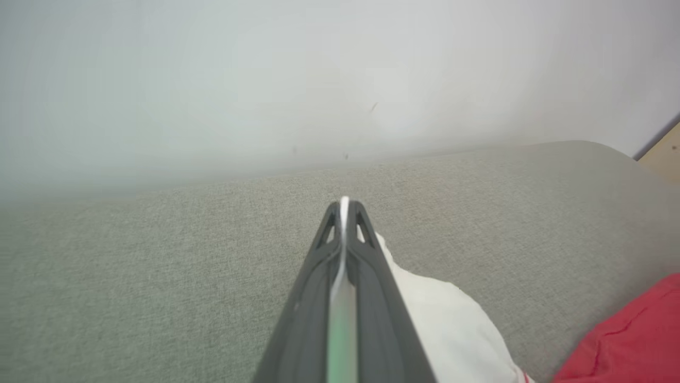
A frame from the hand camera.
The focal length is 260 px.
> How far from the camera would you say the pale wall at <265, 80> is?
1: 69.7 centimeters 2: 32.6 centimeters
2
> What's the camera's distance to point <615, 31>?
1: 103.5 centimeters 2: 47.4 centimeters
2
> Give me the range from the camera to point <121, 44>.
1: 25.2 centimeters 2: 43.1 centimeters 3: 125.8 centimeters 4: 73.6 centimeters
1
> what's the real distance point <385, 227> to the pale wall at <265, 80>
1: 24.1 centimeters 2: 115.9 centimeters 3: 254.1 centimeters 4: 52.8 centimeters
1
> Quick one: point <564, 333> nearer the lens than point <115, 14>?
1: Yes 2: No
1
